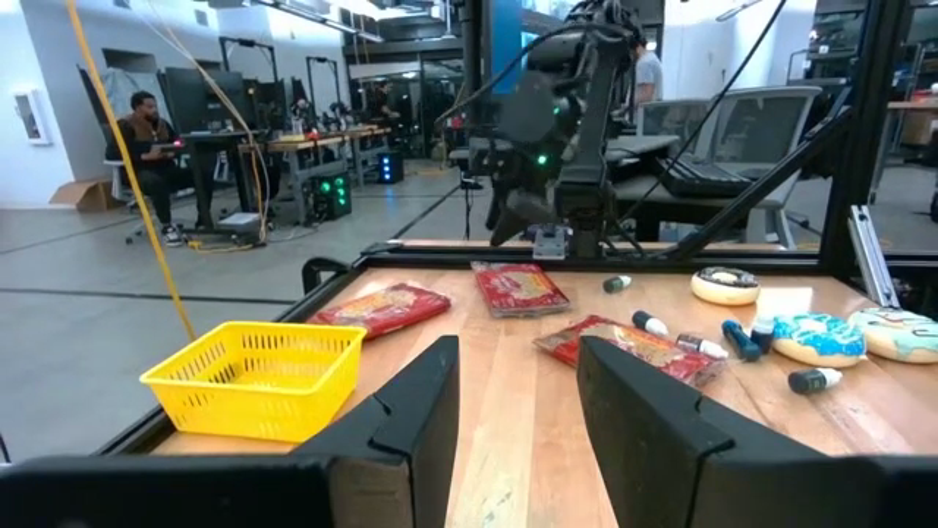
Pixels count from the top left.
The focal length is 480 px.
Query: how far is the yellow basket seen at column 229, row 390 away from the gripper tips
Report lengths in m.
Result: ~0.325 m
